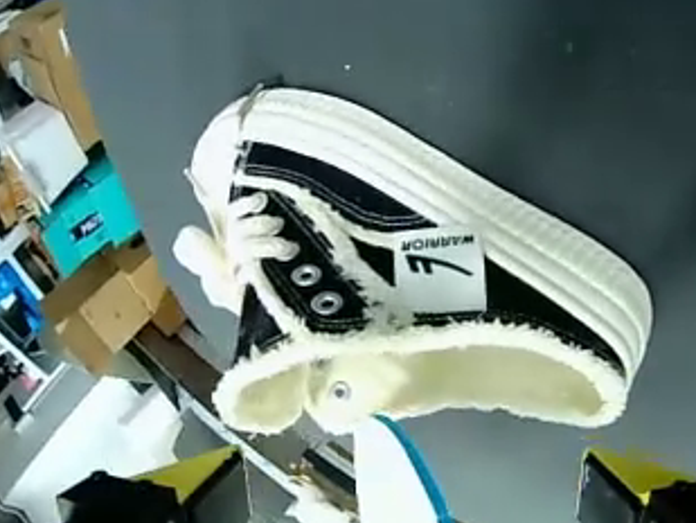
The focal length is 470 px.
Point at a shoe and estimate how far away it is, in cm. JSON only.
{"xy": [408, 276], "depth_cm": 17.7}
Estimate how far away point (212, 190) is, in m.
0.220
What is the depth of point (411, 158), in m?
0.200
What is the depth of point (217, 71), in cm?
25.7
